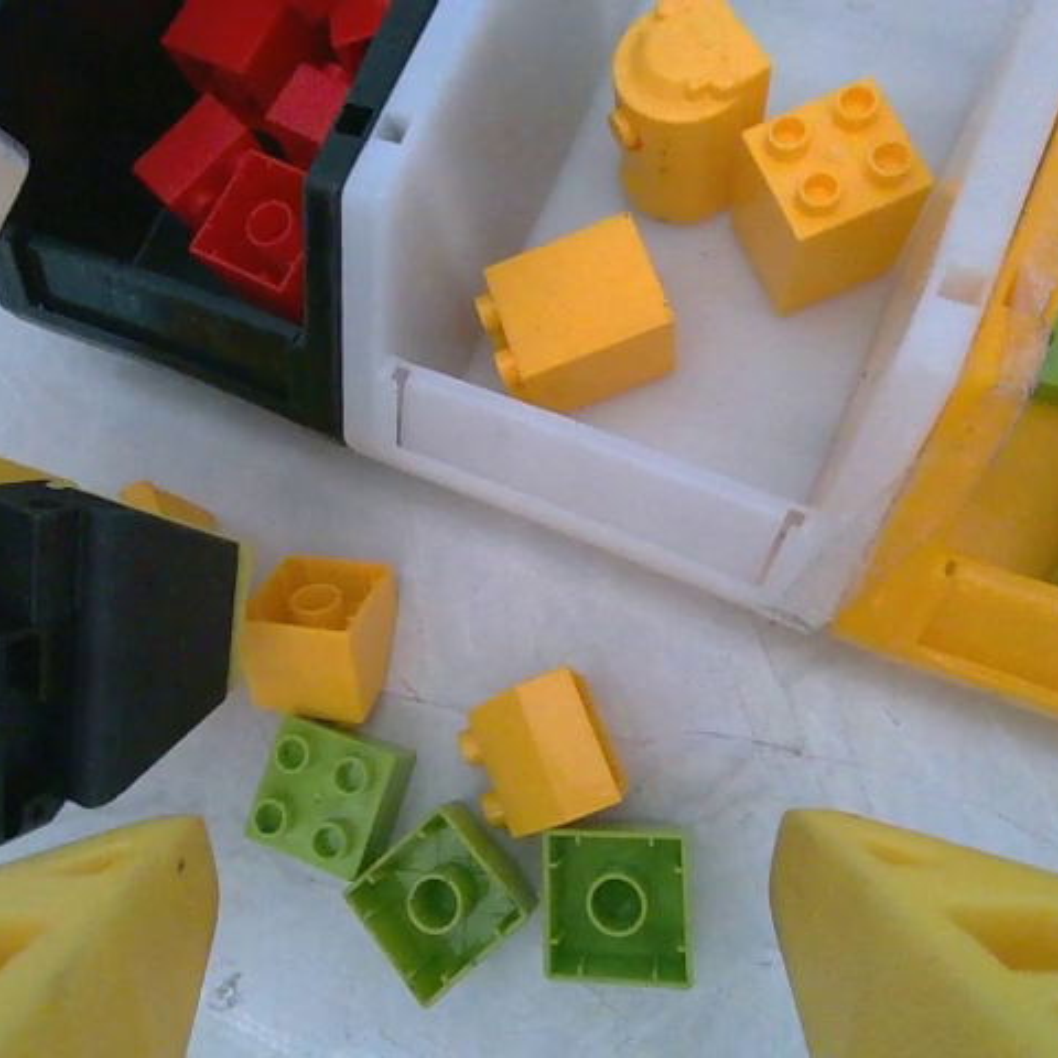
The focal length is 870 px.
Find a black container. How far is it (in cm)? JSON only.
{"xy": [73, 76], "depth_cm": 23.7}
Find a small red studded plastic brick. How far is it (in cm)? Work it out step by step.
Position in the image: (195, 159)
Opposite edges: (161, 201), (240, 121)
Size in the image = √((240 − 161)² + (201 − 121)²) = 112 px
Actual size ≈ 3.2 cm
Depth = focal length × actual size / size in the image = 870 × 3.2 / 112 = 24.9 cm
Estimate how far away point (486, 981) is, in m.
0.212
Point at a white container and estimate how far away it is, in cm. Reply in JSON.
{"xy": [510, 155], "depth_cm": 21.5}
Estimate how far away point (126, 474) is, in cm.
26.6
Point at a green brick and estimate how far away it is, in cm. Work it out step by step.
Position in the image: (446, 893)
Opposite edges: (384, 950), (501, 849)
Size in the image = √((501 − 384)² + (950 − 849)²) = 155 px
Actual size ≈ 3.5 cm
Depth = focal length × actual size / size in the image = 870 × 3.5 / 155 = 19.6 cm
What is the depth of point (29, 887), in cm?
7.3
